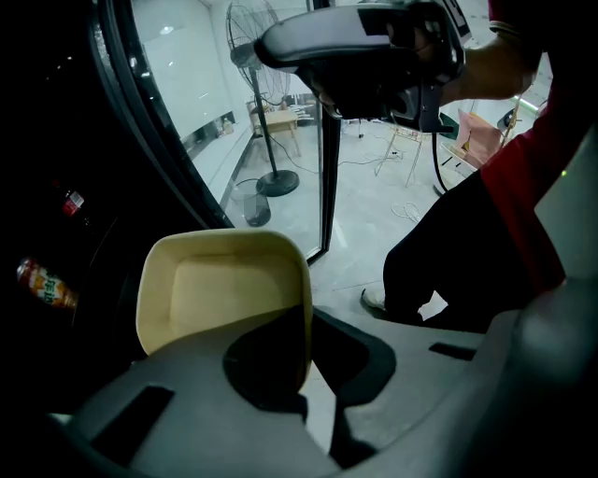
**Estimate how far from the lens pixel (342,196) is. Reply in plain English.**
Close to 109.7 cm.

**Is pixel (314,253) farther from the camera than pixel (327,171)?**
yes

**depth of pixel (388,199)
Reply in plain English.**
103.8 cm, roughly.

